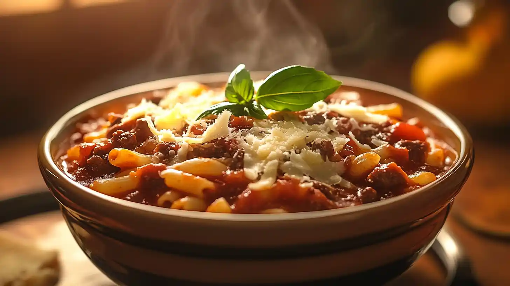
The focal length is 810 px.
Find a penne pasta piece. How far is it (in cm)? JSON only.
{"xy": [186, 182], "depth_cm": 26.4}
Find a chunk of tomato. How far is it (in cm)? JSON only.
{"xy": [406, 132], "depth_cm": 31.1}
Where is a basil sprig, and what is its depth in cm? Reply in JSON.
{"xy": [274, 92], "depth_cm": 30.2}
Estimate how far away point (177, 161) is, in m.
0.279
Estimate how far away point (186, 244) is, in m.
0.237
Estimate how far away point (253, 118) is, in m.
0.303
